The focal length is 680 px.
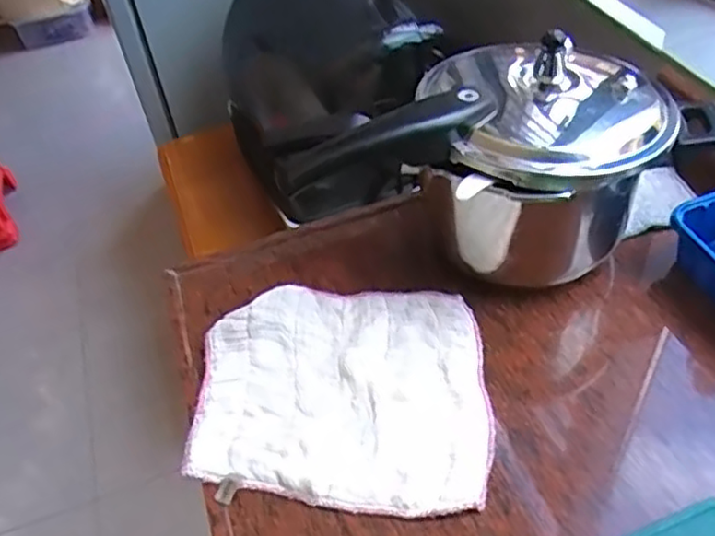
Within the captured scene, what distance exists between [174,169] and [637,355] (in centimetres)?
114.7

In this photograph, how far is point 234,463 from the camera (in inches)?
21.67

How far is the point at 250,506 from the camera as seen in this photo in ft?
1.745

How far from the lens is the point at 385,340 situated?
0.618 meters

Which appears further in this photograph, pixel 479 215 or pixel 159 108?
pixel 159 108

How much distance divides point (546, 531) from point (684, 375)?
193 millimetres

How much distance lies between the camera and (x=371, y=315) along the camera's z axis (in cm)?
64.1

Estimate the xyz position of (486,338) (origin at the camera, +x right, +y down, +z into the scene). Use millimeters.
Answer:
(117, 64, 616)

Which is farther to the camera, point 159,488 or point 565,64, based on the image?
point 159,488

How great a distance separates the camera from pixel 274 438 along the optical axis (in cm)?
56.4

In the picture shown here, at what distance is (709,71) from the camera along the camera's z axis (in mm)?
891

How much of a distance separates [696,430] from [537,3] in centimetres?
100.7

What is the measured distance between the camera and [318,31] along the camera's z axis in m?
1.454

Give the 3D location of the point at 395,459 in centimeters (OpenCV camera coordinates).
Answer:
(3.0, 15.1, 53.4)

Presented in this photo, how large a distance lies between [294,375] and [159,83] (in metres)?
1.065

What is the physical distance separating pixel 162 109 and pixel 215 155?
0.517 feet

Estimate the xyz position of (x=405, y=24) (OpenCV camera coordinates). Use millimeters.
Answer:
(72, -361, 1008)

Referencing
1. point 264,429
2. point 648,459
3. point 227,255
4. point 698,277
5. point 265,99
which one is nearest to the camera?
point 648,459

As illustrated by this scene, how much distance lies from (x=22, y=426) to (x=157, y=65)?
1172 millimetres

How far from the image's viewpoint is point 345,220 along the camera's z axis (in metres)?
0.750

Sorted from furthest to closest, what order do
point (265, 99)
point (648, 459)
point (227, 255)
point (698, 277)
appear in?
point (265, 99) > point (227, 255) > point (698, 277) > point (648, 459)

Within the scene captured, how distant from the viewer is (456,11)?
4.511ft

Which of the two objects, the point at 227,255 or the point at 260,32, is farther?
the point at 260,32
